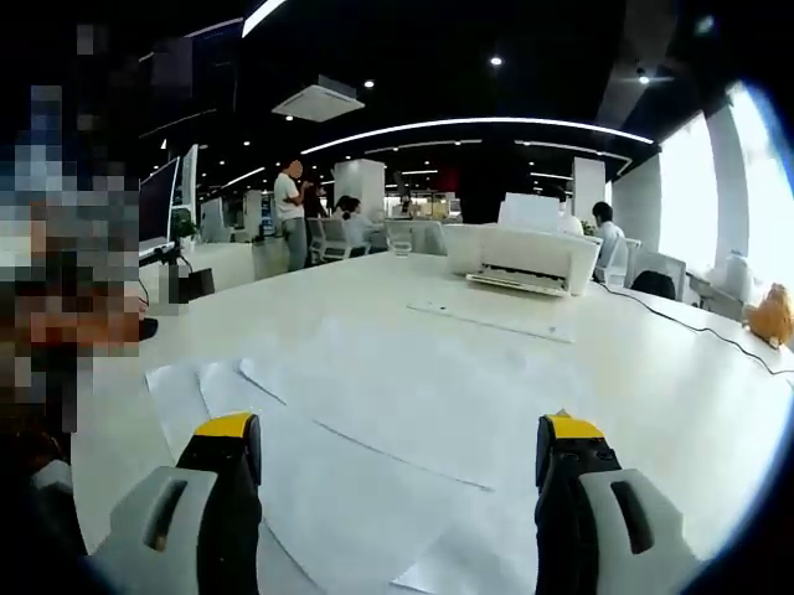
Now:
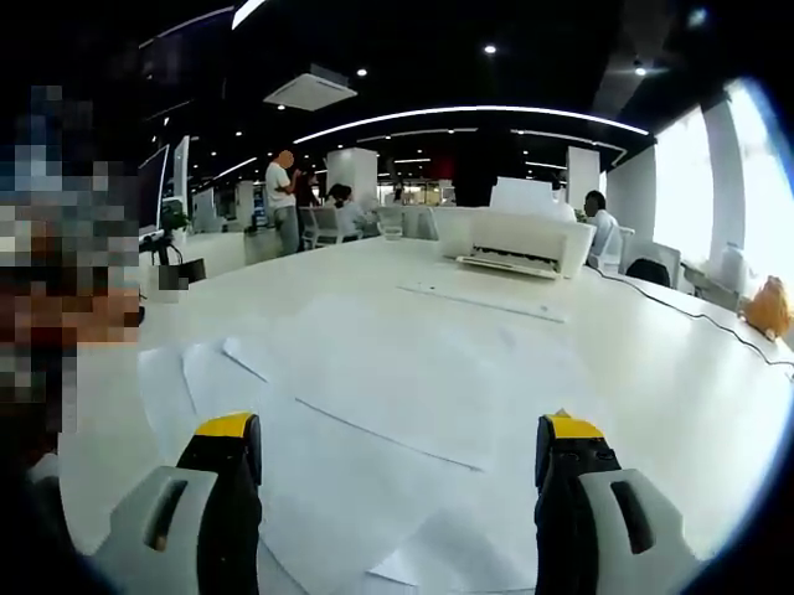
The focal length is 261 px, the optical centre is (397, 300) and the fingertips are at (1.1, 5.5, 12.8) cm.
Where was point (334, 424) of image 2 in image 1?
[350, 446]
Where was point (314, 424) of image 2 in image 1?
[331, 446]
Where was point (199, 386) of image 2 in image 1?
[217, 405]
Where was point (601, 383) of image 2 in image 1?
[605, 401]
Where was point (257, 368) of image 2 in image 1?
[274, 390]
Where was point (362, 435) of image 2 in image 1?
[376, 457]
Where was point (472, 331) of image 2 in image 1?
[482, 353]
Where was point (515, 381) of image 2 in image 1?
[523, 402]
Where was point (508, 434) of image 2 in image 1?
[514, 454]
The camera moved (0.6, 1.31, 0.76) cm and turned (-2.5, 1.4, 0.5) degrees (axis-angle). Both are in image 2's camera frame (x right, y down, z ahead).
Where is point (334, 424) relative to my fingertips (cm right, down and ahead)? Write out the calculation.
Match in image 1: (350, 446)
Lens distortion: large, but it has little effect on this depth
With the camera's turn undone = (350, 446) rotated by (2.5, -1.4, -0.5) degrees = (346, 432)
Shift in x = 346 - 334 = 12 px
Pixels from centre = 346 - 397 = -51 px
Depth = (focal length * move right - pixels from centre * move ahead) / shift = (261 * 0.6 - (-51) * 0.76) / 12 = (156.6 - (-38.76)) / 12 = 195.36 / 12 = 16.3 cm
Right of the camera ≈ -4.4 cm
Down from the camera ≈ 8.6 cm
From the fingertips = (right, down, depth) - fingertips = (-4.4, 8.6, 16.3) - (1.1, 5.5, 12.8) = (-5.5, 3.1, 3.5) cm
Between the fingers? no
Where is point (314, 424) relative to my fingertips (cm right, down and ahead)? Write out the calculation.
Match in image 1: (331, 446)
Lens distortion: large, but it has little effect on this depth
With the camera's turn undone = (331, 446) rotated by (2.5, -1.4, -0.5) degrees = (327, 433)
Shift in x = 327 - 314 = 13 px
Pixels from centre = 327 - 397 = -70 px
Depth = (focal length * move right - pixels from centre * move ahead) / shift = (261 * 0.6 - (-70) * 0.76) / 13 = (156.6 - (-53.2)) / 13 = 209.8 / 13 = 16.1 cm
Right of the camera ≈ -5.9 cm
Down from the camera ≈ 8.6 cm
From the fingertips = (right, down, depth) - fingertips = (-5.9, 8.6, 16.1) - (1.1, 5.5, 12.8) = (-7.0, 3.1, 3.3) cm
Between the fingers? no
